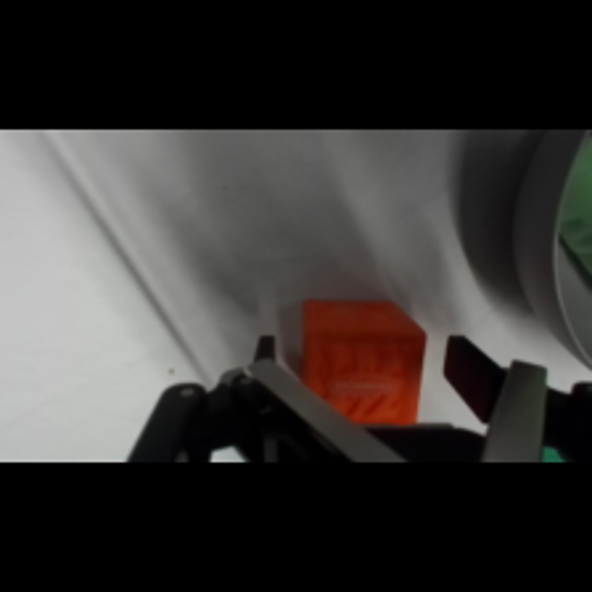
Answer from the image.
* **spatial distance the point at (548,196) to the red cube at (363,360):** 4 in.
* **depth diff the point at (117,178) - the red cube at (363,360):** 1 in.
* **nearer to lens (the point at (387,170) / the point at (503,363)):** The point at (387,170).
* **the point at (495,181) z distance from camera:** 7 in.
